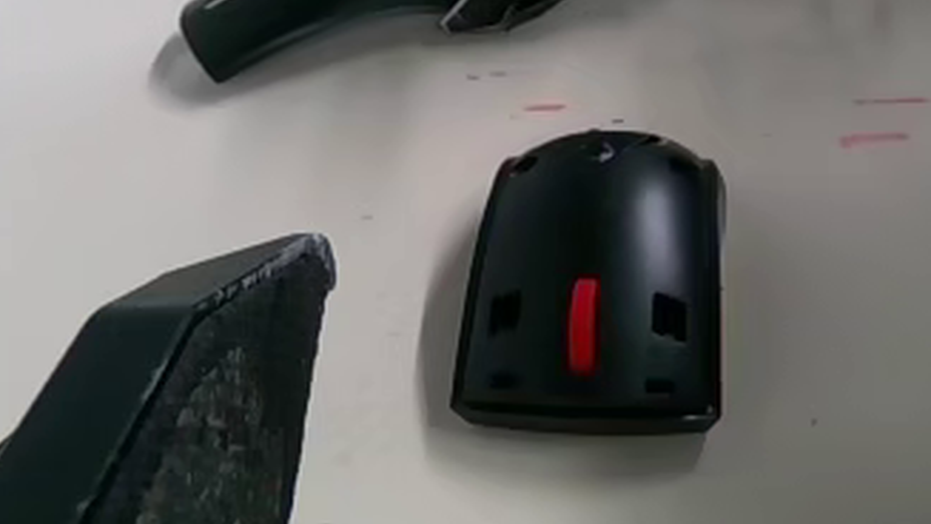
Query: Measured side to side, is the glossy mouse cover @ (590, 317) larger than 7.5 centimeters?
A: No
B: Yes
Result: A
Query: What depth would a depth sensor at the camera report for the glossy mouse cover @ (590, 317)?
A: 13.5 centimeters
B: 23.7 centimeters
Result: B
